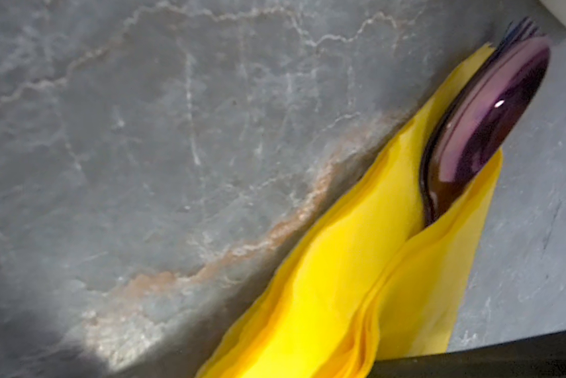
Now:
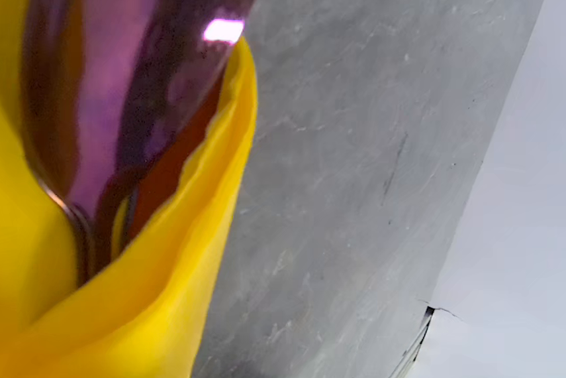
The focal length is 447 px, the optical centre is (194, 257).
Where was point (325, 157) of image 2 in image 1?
[506, 208]
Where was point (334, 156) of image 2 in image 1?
[511, 209]
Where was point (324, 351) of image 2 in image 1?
out of view
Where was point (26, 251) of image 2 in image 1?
[394, 222]
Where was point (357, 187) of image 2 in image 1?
[524, 237]
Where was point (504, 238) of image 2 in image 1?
out of view
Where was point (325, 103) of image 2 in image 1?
[508, 170]
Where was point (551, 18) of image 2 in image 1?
out of view
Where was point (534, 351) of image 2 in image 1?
out of view
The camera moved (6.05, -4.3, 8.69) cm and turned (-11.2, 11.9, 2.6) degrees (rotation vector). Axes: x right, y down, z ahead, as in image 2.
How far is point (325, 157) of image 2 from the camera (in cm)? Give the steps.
In image 1: (506, 208)
Lens distortion: small, but non-square pixels can throw off triangulation
Depth by eye ≈ 15.8 cm
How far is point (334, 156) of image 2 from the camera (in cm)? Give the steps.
In image 1: (511, 209)
Lens distortion: small, but non-square pixels can throw off triangulation
Depth by eye ≈ 16.5 cm
